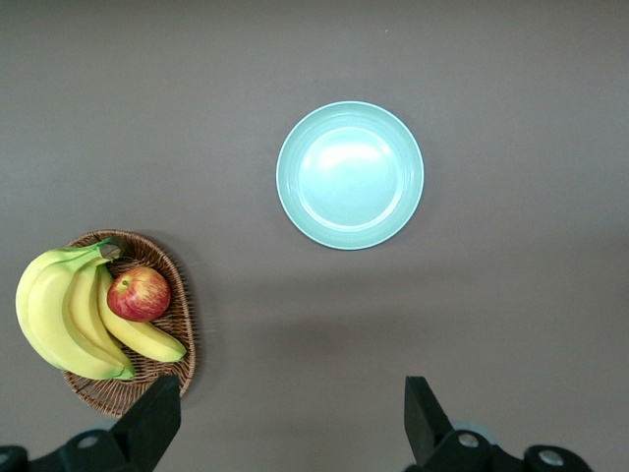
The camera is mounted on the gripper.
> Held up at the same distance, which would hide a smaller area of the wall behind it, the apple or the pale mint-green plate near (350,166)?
the apple
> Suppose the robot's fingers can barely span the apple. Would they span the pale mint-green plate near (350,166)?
no
